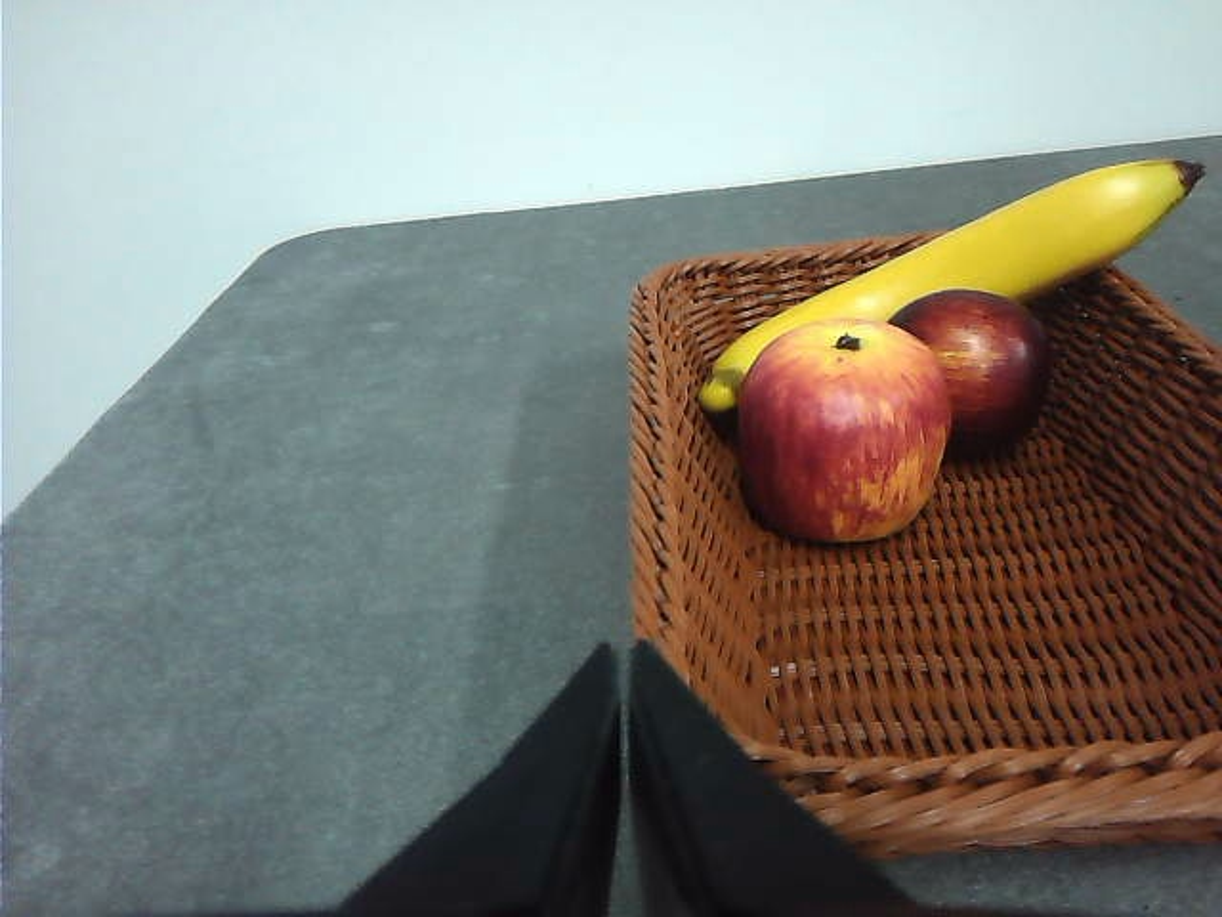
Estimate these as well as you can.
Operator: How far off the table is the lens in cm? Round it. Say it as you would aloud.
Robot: Twenty centimetres.
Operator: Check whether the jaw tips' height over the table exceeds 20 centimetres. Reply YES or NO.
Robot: NO.
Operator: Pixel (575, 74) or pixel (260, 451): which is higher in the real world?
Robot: Pixel (575, 74).
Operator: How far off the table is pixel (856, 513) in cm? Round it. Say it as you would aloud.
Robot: Three centimetres.
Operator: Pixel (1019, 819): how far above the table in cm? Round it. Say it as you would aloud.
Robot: Five centimetres.
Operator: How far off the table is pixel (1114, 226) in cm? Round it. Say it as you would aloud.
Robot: Eight centimetres.
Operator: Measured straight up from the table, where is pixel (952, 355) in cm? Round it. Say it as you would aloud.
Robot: Six centimetres.
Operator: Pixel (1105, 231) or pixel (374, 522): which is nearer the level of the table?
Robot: Pixel (374, 522).
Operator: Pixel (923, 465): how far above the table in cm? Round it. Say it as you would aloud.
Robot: Four centimetres.
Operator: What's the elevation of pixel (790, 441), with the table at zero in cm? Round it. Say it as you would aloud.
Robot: Six centimetres.
